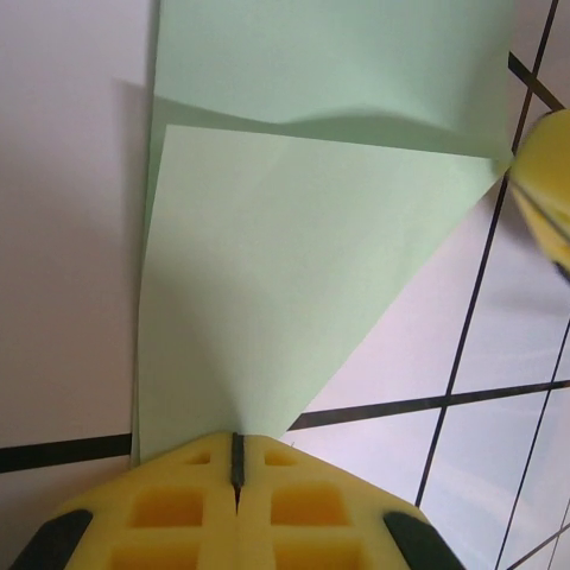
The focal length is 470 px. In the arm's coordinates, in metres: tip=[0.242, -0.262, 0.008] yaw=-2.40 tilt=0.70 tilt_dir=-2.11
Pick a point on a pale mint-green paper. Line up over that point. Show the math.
Pale mint-green paper: at (353, 139)
Where the gripper would land: (230, 453)
Gap right in the picture ≈ 0.031 m
Gap up in the picture ≈ 0.062 m
Picture right, in the arm's axes = (cos(yaw), sin(yaw)) = (cos(-2.40), sin(-2.40)) = (-0.737, -0.675)
Picture up, in the arm's axes = (-sin(yaw), cos(yaw)) = (0.675, -0.737)
Move = gap right · picture right + gap up · picture up = 0.031 · (-0.737, -0.675) + 0.062 · (0.675, -0.737) = (0.019, -0.067) m
Target = tip + move = (0.242, -0.262) + (0.019, -0.067) = (0.261, -0.329) m
Distance to move = √(0.019² + (-0.067)²) = 0.070 m
Lined up before moving (within 0.02 m)? 0.070 ≥ 0.02, so no
